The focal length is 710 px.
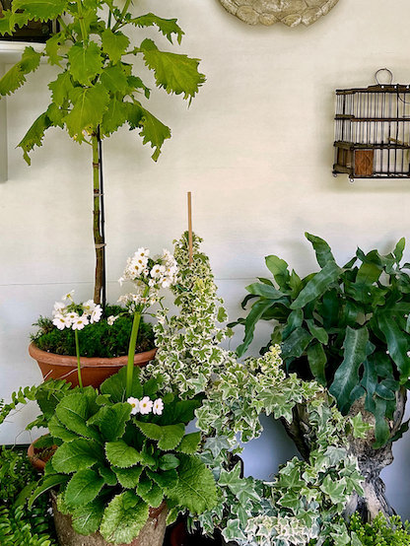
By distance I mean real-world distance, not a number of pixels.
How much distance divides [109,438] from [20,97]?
88cm

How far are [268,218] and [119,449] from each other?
0.79 metres

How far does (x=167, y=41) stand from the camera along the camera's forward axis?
1699 mm

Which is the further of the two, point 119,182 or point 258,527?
point 119,182

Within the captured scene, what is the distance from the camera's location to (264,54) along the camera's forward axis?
1720 mm

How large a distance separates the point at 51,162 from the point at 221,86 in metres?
0.45

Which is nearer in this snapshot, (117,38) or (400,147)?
(117,38)

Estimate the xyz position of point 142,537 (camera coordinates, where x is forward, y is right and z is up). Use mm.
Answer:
(1270, -110, -458)

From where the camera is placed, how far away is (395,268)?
1634 millimetres

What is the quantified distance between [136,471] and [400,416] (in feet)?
2.21

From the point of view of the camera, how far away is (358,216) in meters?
1.80

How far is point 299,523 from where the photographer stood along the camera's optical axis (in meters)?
1.30

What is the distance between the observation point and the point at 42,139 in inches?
66.5

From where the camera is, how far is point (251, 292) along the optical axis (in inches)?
63.3

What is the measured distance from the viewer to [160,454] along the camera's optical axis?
49.0 inches

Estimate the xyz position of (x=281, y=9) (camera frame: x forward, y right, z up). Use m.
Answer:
(1.63, 0.18, 0.61)

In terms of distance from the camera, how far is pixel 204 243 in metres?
1.77

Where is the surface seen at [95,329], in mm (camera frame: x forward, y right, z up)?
(1518, -235, -120)

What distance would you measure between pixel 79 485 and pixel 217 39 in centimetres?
108

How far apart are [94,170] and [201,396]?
54 centimetres
